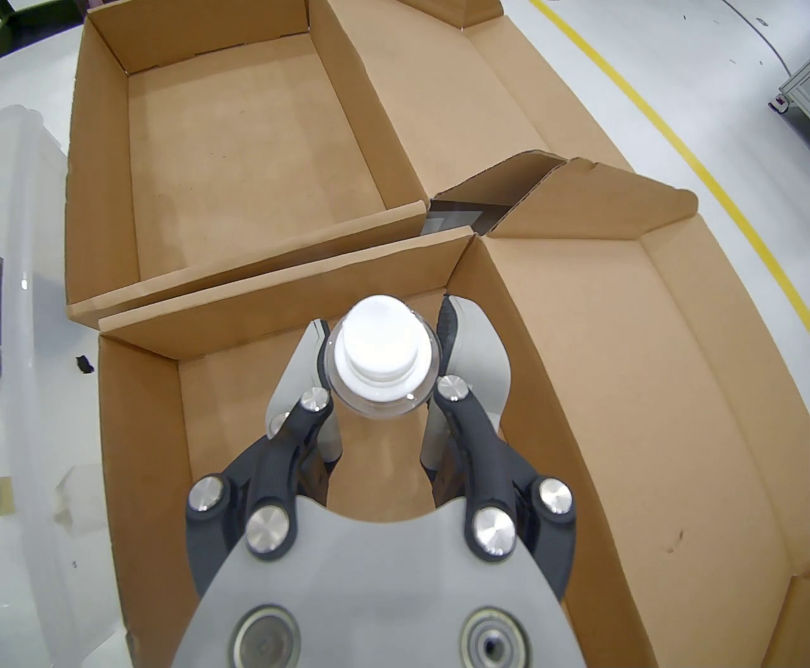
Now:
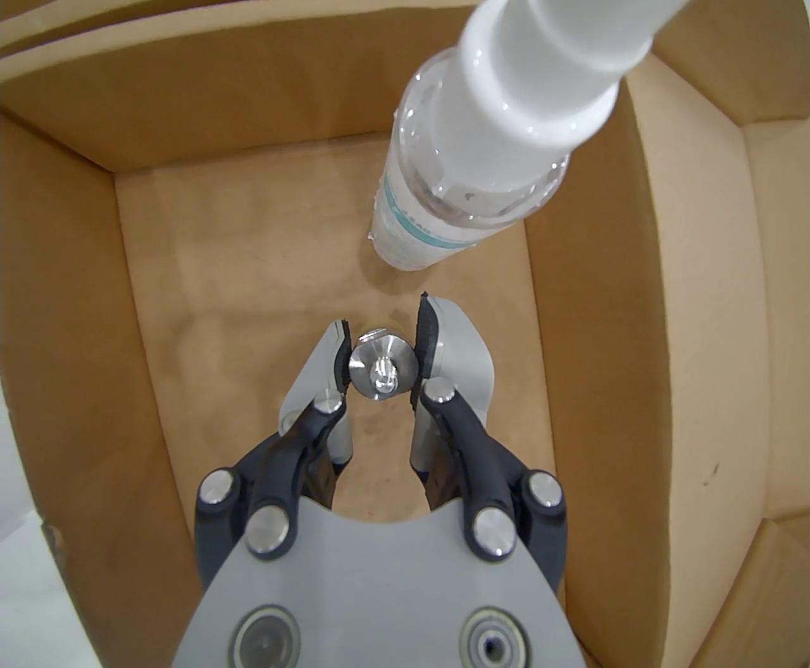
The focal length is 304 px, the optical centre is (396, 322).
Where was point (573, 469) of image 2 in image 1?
hidden
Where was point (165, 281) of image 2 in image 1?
[211, 434]
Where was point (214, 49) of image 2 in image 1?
[251, 296]
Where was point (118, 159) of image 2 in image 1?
[183, 352]
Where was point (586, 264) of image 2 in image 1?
[513, 381]
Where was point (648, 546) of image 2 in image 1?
[626, 619]
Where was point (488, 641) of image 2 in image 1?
on the gripper
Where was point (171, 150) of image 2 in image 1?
[220, 343]
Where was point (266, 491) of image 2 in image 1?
on the gripper
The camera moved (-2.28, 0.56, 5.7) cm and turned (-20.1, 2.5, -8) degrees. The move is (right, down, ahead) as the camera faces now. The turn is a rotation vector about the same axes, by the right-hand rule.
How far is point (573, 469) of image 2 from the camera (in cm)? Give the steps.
In image 1: hidden, so can't triangulate
Depth ≈ 15.9 cm
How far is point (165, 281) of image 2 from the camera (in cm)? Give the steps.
In image 1: (211, 434)
Lens distortion: small
Corrected for the turn = (211, 434) rotated by (20.1, -2.5, 8) degrees = (196, 298)
Shift in x = 196 - 165 = 31 px
Pixels from centre = 196 - 396 = -200 px
Depth = (focal length * move right - pixels from centre * move ahead) / shift = (304 * (-2.28) - (-200) * 5.7) / 31 = (-693.12 - (-1140)) / 31 = 446.88 / 31 = 14.4 cm
